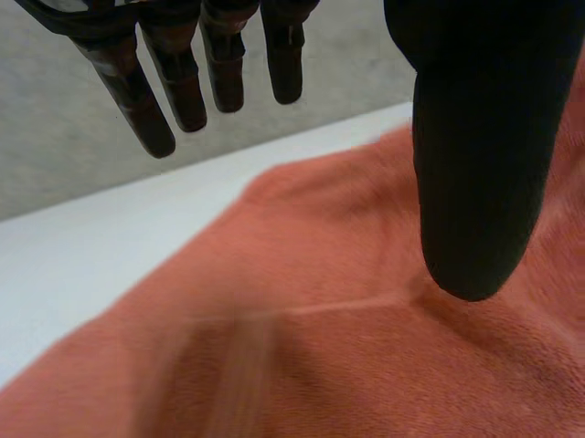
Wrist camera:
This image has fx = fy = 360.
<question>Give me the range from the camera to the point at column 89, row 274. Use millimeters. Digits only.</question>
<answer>367</answer>
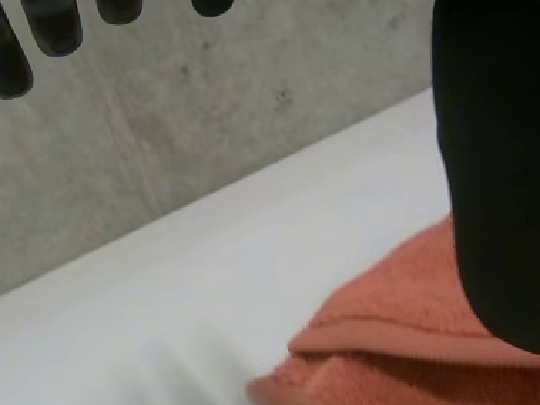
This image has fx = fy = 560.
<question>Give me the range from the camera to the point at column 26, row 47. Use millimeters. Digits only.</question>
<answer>590</answer>
